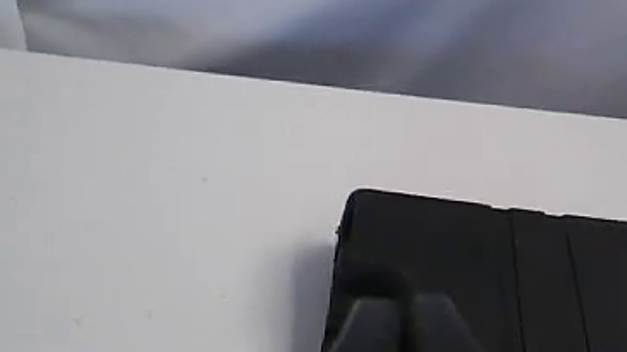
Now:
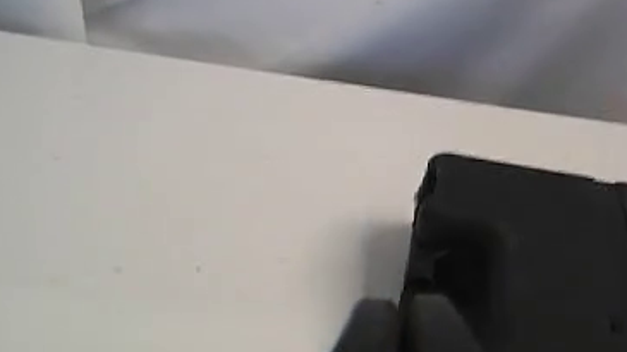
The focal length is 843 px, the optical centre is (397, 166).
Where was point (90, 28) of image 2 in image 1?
[25, 12]
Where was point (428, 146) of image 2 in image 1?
[348, 154]
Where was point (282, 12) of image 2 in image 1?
out of view
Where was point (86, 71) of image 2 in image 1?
[27, 86]
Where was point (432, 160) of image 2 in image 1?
[351, 196]
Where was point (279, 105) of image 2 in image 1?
[212, 114]
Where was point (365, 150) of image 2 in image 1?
[293, 161]
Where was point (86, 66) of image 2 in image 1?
[26, 80]
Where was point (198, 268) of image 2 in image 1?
[148, 307]
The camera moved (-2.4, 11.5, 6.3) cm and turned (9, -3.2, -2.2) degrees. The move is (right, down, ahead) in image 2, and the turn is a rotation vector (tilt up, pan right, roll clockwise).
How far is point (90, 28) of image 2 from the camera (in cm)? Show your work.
Match in image 1: (25, 12)
Lens distortion: small
With the camera's turn undone = (25, 12) rotated by (-9, 3.2, 2.2) degrees = (89, 135)
Parallax in y = 135 - 28 = 107 px
Pixels from centre = 135 - 166 = -31 px
Depth = (focal length * move down - pixels from centre * move ahead) / parallax = (843 * 11.5 - (-31) * 6.3) / 107 = (9694.5 - (-195.3)) / 107 = 9889.8 / 107 = 92.4 cm
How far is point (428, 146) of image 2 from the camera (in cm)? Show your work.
Match in image 1: (348, 154)
Lens distortion: small
With the camera's turn undone = (348, 154) rotated by (-9, 3.2, 2.2) degrees = (393, 286)
Parallax in y = 286 - 146 = 140 px
Pixels from centre = 286 - 166 = 120 px
Depth = (focal length * move down - pixels from centre * move ahead) / parallax = (843 * 11.5 - 120 * 6.3) / 140 = (9694.5 - 756) / 140 = 8938.5 / 140 = 63.8 cm
